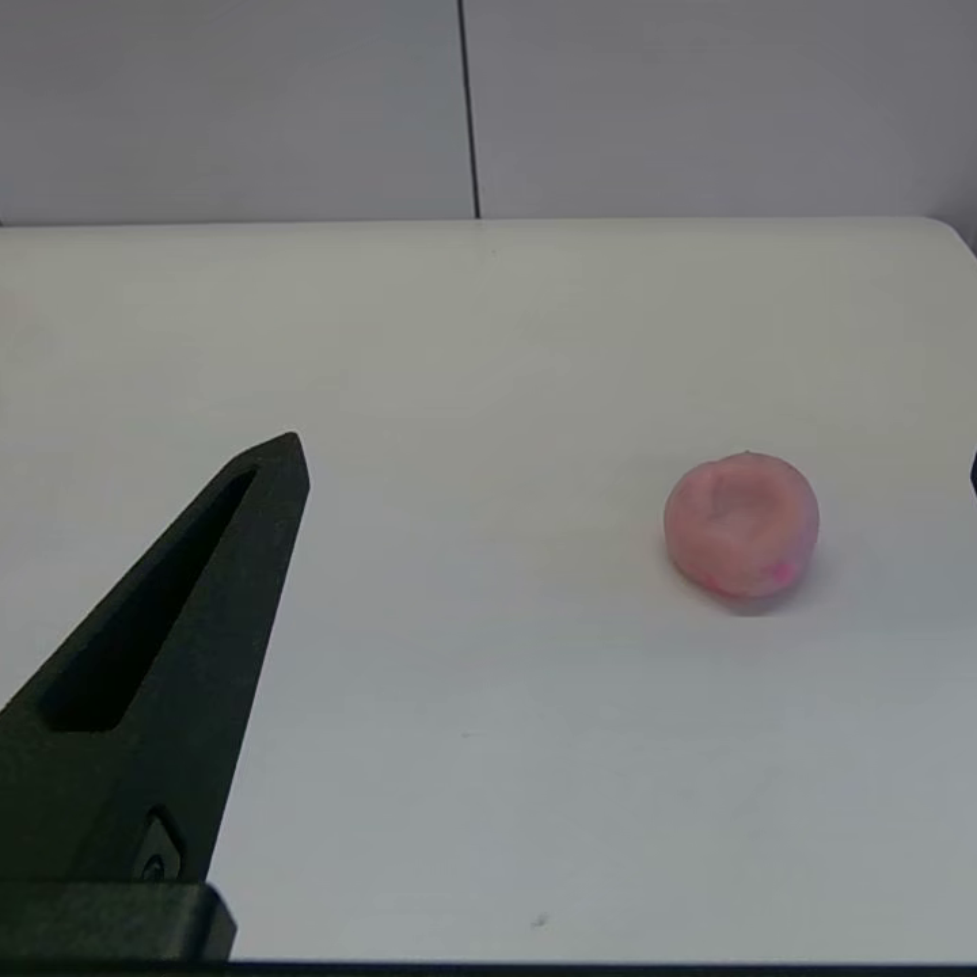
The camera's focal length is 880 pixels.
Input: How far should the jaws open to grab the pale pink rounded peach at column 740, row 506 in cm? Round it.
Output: 6 centimeters.
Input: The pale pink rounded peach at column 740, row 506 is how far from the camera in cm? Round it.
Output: 34 centimeters.
